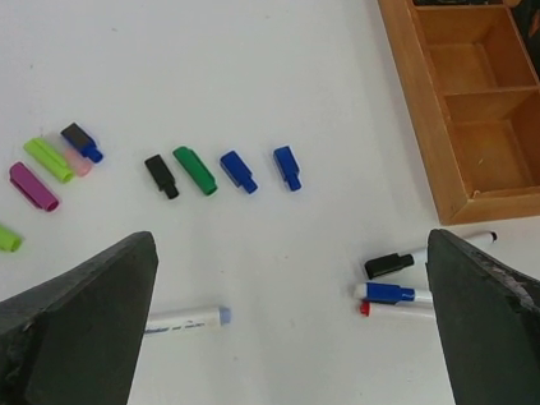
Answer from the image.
If I'm looking through this camera, how far away is pixel (512, 360), in centimetres?
It's 9.0cm away.

How far is pixel (156, 371) from where the picture was taken, in centimetres?
31.9cm from the camera.

depth from camera for pixel (119, 290)
I need it in centimetres.
About 12.0cm from the camera.

From the camera, how far is pixel (377, 205), in centimetres?
Its depth is about 37.4cm.

What's the camera's distance to pixel (253, 152), in centimetres?
38.4cm, roughly.

